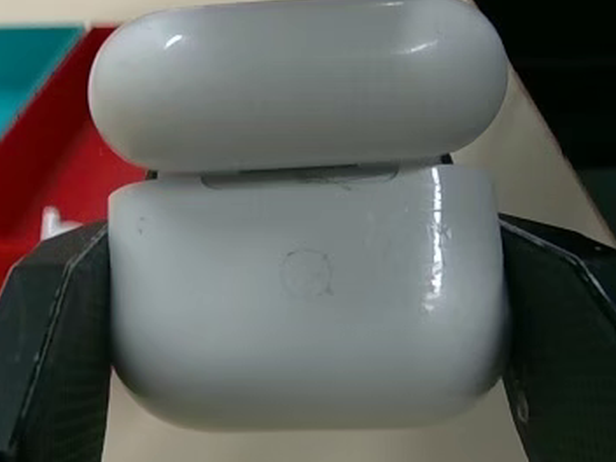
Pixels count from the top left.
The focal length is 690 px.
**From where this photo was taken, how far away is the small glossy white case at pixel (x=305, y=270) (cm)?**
approximately 8.4 centimetres

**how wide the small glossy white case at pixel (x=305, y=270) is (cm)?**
approximately 5.0 centimetres

